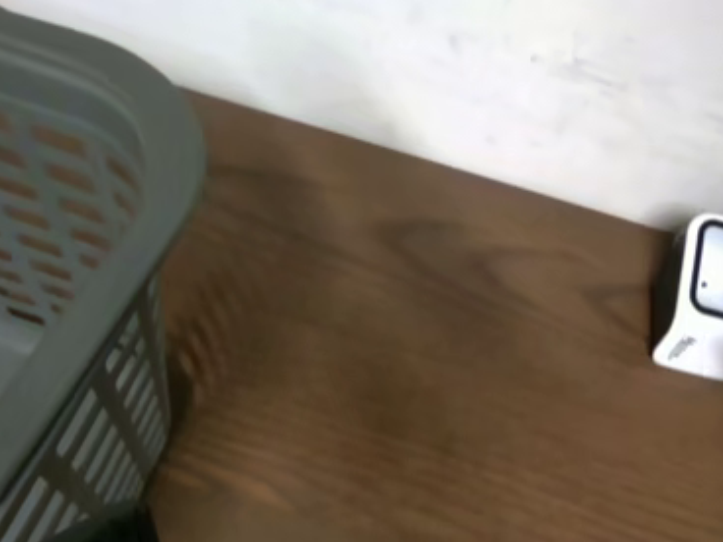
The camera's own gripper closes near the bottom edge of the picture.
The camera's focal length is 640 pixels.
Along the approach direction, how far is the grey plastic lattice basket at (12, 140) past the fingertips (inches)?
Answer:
8.7 in
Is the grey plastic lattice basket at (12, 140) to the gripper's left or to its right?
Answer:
left
